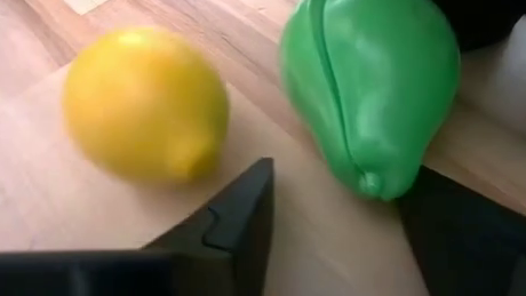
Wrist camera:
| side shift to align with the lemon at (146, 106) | 0.048m to the left. |
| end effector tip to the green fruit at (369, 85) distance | 0.036m. |
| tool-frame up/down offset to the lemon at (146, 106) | 0.025m up. |
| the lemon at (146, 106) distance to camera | 0.092m. |
